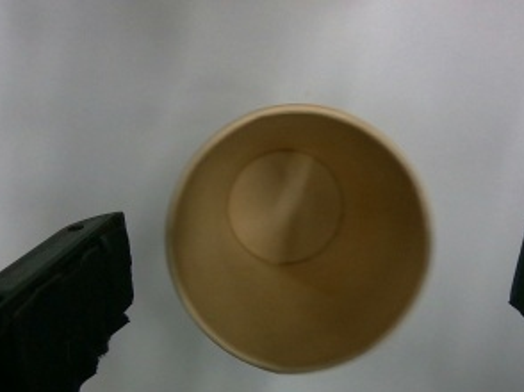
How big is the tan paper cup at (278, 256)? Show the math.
True span ≈ 7.1 cm
Endpoints: (204, 330), (391, 144)
Span in pixels = √((391 − 204)² + (330 − 144)²) = 264 px
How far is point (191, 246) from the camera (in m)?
0.12
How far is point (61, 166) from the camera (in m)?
0.18
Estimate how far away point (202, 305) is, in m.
0.11
